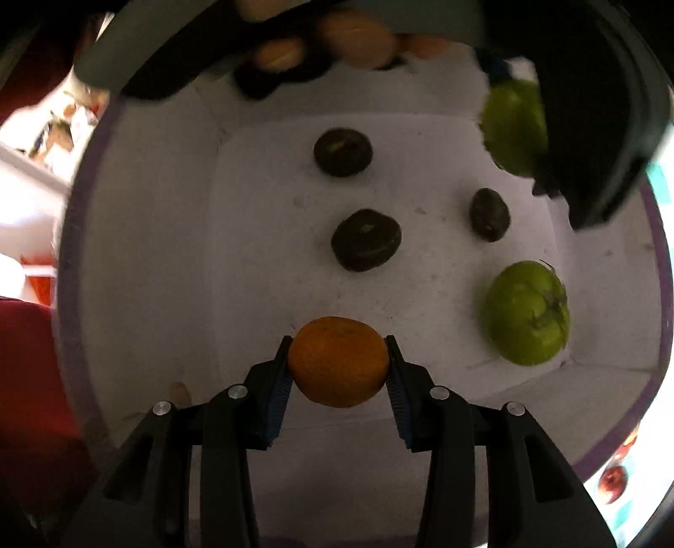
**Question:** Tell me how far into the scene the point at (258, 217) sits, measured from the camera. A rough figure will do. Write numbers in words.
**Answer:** seven inches

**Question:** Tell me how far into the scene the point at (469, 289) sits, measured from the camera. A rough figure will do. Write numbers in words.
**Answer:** seven inches

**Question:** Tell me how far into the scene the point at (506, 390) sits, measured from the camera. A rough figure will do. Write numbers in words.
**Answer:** six inches

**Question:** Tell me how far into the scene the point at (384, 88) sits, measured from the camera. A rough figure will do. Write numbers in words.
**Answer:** six inches

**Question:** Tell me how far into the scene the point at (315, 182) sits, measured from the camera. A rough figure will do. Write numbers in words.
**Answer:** seven inches

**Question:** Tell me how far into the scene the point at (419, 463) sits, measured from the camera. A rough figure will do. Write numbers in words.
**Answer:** four inches

